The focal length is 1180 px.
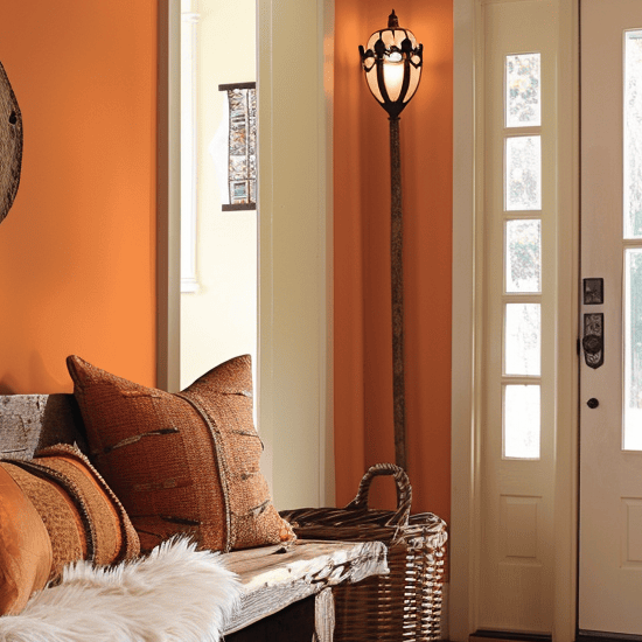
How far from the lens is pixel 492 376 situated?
3.95 metres

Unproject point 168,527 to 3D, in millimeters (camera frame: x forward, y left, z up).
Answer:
(2418, 315, -426)

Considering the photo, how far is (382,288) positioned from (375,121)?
0.58 m

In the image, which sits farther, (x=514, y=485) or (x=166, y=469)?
(x=514, y=485)

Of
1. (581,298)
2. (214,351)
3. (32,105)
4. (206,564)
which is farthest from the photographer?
(214,351)

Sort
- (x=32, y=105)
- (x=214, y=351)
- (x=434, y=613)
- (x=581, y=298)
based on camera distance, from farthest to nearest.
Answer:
(x=214, y=351) → (x=581, y=298) → (x=434, y=613) → (x=32, y=105)

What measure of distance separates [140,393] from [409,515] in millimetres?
1004

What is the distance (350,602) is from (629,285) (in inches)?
57.0

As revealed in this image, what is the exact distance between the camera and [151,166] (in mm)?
2978

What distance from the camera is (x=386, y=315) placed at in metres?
4.13

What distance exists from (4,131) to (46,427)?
61cm

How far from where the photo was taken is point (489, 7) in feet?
13.3

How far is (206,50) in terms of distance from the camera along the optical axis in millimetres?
5127

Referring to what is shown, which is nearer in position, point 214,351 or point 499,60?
point 499,60

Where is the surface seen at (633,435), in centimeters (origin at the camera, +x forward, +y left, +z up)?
(376, -99, -37)

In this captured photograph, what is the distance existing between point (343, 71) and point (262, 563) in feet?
7.12

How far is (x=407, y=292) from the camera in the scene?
13.4ft

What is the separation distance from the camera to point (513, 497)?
3.92 m

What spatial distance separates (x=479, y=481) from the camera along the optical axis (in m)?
3.94

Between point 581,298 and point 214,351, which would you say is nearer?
point 581,298

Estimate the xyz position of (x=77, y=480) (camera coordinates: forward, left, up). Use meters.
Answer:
(2.22, 0.46, -0.30)

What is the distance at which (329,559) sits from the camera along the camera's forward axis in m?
2.54

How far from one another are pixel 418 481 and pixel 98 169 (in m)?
1.78
